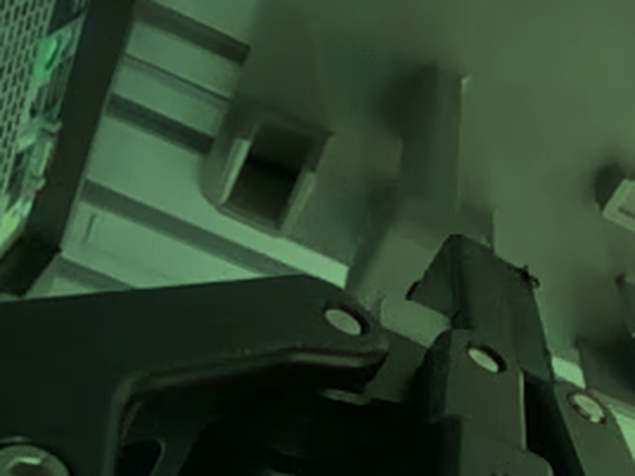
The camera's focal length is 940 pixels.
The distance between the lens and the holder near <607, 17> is 33.1 cm.
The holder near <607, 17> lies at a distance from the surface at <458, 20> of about 5.2 cm.
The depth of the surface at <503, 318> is 14.5 cm.
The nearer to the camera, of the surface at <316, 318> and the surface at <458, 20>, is the surface at <316, 318>.
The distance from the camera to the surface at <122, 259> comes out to 40.7 cm.
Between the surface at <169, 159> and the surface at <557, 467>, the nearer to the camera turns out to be the surface at <557, 467>.
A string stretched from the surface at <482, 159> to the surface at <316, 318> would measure 25.5 cm.
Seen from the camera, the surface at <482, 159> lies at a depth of 35.9 cm.
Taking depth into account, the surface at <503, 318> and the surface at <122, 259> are 28.4 cm apart.
